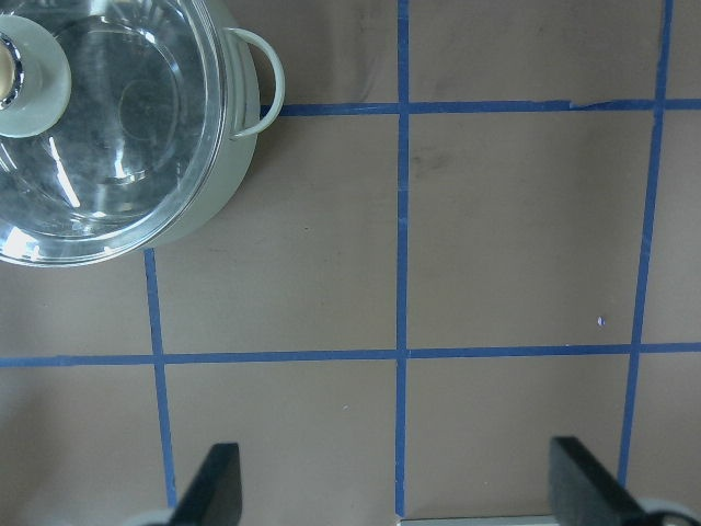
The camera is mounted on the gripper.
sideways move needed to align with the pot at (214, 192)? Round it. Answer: The sideways correction needed to align the end effector with the pot at (214, 192) is 12 cm to the left.
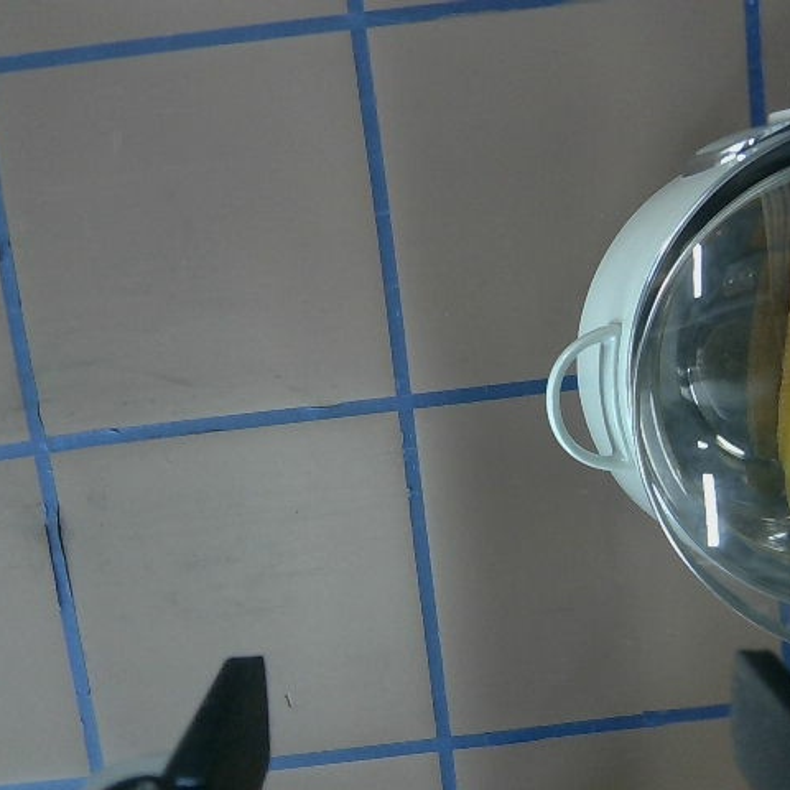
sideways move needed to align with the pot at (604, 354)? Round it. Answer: The sideways correction needed to align the end effector with the pot at (604, 354) is 7 cm to the right.
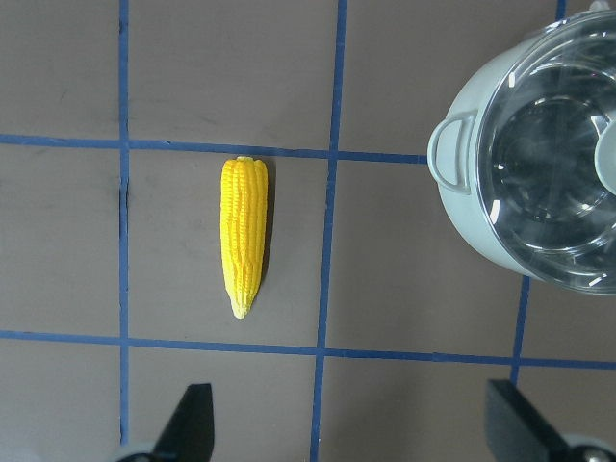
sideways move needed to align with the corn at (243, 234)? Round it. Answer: The sideways correction needed to align the end effector with the corn at (243, 234) is 9 cm to the left.
